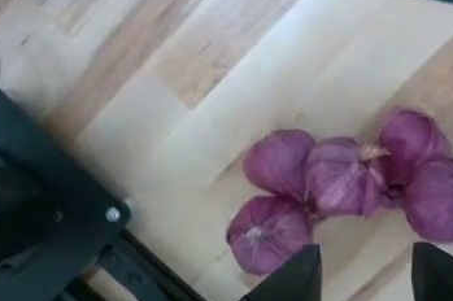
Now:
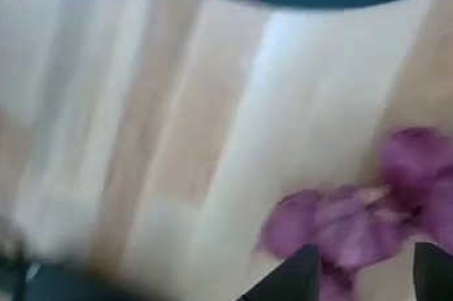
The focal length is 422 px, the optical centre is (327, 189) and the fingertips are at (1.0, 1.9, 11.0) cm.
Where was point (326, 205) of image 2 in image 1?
[325, 145]
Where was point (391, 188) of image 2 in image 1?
[389, 152]
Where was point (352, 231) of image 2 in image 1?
[342, 175]
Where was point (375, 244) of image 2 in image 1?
[358, 195]
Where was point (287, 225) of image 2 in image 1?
[279, 151]
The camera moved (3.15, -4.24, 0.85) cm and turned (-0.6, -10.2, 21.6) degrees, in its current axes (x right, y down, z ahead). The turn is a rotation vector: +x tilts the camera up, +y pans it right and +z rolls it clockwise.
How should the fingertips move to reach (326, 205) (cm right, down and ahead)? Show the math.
Match in image 1: (325, 145)
Lens distortion: small
With the camera's turn undone = (325, 145) rotated by (0.6, 10.2, -21.6) degrees = (382, 130)
Parallax in y = 130 − 205 = -75 px
Pixels from centre = 130 − 189 = -59 px
Depth = (focal length × move down − pixels from centre × move ahead) / parallax = (422 × (-4.24) − (-59) × 0.85) / (-75) = (-1789.28 − (-50.15)) / (-75) = -1739.13 / (-75) = 23.2 cm
Right of the camera = (x − centre x) × depth / focal length = (326 − 327) × 23.2 / 422 = -0.1 cm
Down from the camera = (y − centre y) × depth / focal length = (205 − 189) × 23.2 / 422 = 0.9 cm
From the fingertips = (right, down, depth) − fingertips = (-0.1, 0.9, 23.2) − (1.0, 1.9, 11.0) = (-1.1, -1.0, 12.2) cm
If I closed now, would that point be between the fingertips? no
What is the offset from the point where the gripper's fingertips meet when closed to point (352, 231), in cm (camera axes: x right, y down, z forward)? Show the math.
Match in image 1: (342, 175)
Lens distortion: small
With the camera's turn undone = (342, 175) rotated by (0.6, 10.2, -21.6) degrees = (409, 151)
Parallax in y = 151 − 231 = -80 px
Pixels from centre = 151 − 189 = -38 px
Depth = (focal length × move down − pixels from centre × move ahead) / parallax = (422 × (-4.24) − (-38) × 0.85) / (-80) = (-1789.28 − (-32.3)) / (-80) = -1756.98 / (-80) = 22.0 cm
Right of the camera = (x − centre x) × depth / focal length = (352 − 327) × 22.0 / 422 = 1.3 cm
Down from the camera = (y − centre y) × depth / focal length = (231 − 189) × 22.0 / 422 = 2.2 cm
From the fingertips = (right, down, depth) − fingertips = (1.3, 2.2, 22.0) − (1.0, 1.9, 11.0) = (0.3, 0.3, 11.0) cm
If I closed now, would that point be between the fingertips? no
